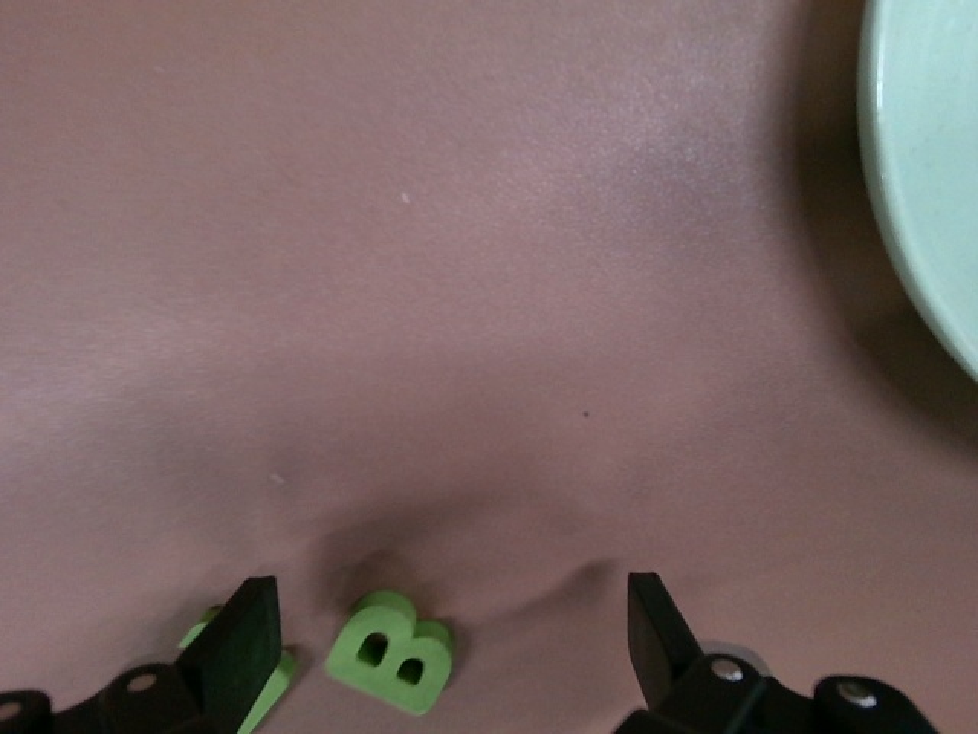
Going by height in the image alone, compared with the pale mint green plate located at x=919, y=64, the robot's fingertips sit lower.
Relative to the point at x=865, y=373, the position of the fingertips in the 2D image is lower.
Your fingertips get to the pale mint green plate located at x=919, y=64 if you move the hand 0.10m right, 0.13m up and 0.02m back.
